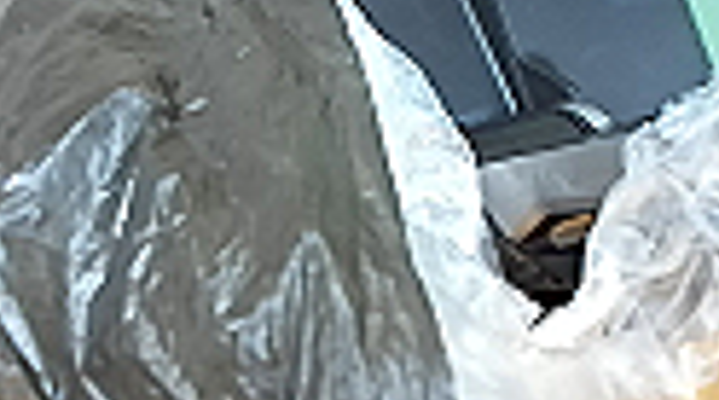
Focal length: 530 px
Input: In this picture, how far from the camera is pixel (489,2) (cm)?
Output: 49.7
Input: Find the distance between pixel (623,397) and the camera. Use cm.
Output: 13.6
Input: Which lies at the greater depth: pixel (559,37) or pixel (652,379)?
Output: pixel (559,37)
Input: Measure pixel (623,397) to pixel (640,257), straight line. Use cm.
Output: 3.7
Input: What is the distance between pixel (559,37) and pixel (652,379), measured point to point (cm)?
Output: 43.0
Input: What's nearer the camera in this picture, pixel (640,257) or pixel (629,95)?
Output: pixel (640,257)
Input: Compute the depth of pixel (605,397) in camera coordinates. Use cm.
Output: 13.4
